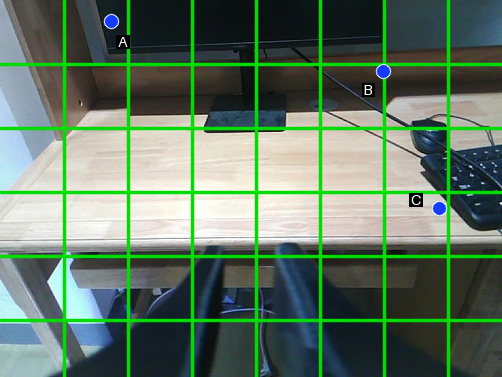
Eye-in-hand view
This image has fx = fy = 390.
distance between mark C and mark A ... 667 millimetres
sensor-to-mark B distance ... 945 millimetres
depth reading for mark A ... 747 millimetres
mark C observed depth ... 578 millimetres
